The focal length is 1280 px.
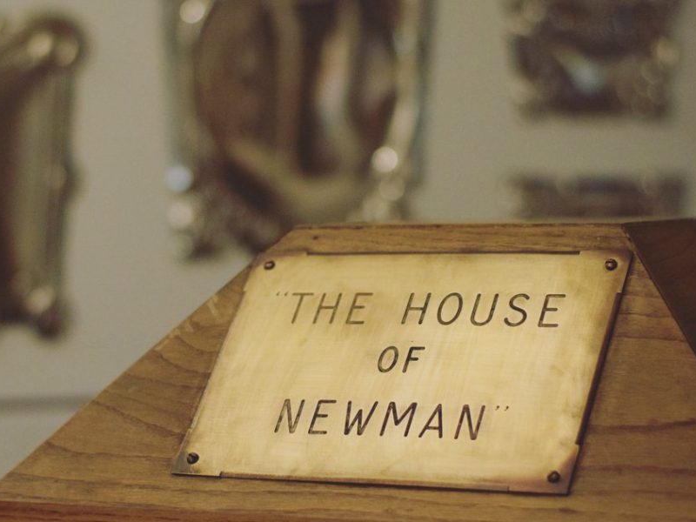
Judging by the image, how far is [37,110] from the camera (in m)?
3.49

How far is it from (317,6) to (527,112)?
2.21 feet

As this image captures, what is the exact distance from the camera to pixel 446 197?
12.1ft

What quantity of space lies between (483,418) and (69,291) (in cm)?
251

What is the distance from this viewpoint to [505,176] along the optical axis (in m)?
3.68

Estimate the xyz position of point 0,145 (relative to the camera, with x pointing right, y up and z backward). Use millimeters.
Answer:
(-959, 318, -3485)

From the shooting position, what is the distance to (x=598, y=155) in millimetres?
3730

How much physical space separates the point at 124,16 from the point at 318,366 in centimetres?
242

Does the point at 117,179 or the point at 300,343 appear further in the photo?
the point at 117,179

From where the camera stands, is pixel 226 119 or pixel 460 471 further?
pixel 226 119

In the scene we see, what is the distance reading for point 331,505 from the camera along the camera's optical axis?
4.02 feet

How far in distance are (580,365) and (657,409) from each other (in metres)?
0.09

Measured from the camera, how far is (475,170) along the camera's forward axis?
145 inches

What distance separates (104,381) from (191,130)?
76cm

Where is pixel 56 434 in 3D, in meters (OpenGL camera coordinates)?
(-0.33, -0.20, -1.43)

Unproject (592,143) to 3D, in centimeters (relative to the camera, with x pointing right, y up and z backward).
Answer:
(71, 34, -373)

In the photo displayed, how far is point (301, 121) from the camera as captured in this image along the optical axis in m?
3.65

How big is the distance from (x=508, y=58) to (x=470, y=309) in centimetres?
246

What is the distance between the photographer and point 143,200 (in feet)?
11.8

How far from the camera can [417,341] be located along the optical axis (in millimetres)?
1336

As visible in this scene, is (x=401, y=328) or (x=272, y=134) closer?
(x=401, y=328)
